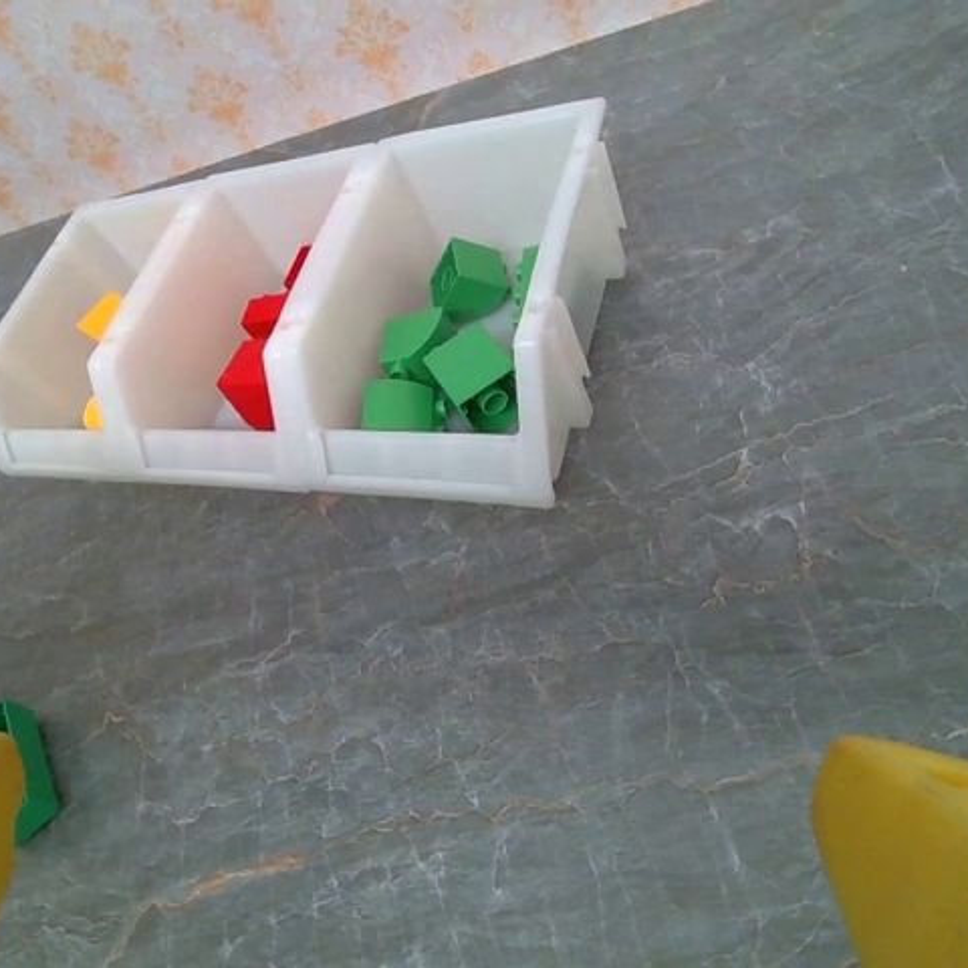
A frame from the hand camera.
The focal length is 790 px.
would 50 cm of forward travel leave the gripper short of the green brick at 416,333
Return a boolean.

false

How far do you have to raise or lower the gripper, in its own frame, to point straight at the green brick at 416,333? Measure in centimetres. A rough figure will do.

down by 3 cm

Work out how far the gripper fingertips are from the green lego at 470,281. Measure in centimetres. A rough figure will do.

around 33 cm

